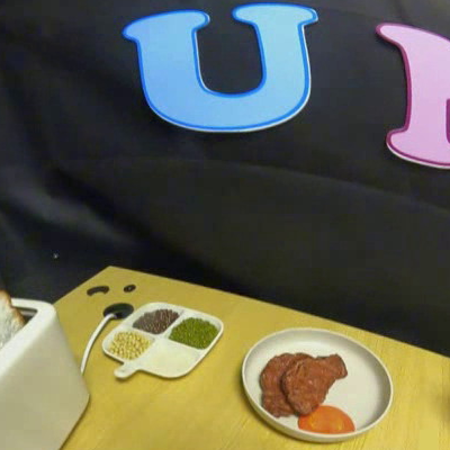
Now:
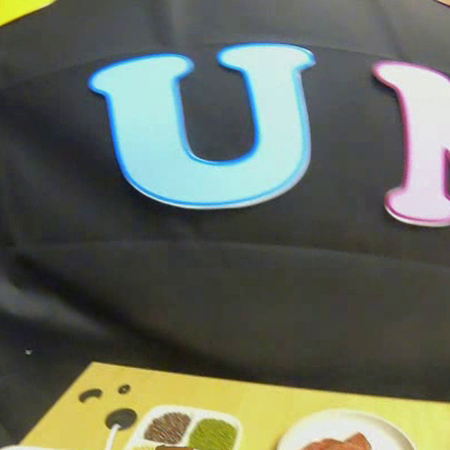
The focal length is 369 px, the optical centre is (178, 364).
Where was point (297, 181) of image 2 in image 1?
[299, 113]
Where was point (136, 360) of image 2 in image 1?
[148, 267]
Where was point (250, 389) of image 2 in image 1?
[245, 302]
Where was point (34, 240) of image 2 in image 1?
[70, 156]
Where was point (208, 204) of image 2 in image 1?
[218, 128]
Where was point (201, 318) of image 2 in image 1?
[209, 234]
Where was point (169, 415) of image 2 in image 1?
[160, 311]
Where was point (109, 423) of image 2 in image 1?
[106, 313]
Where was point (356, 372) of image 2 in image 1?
[352, 305]
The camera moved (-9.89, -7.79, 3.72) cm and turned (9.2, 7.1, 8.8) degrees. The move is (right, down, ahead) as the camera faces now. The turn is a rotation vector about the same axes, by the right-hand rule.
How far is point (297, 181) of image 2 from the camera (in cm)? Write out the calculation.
In image 1: (299, 113)
Lens distortion: too large to triangulate
Depth ≈ 43.4 cm
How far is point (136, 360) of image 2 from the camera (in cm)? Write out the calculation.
In image 1: (148, 267)
Lens distortion: too large to triangulate
Depth ≈ 75.2 cm
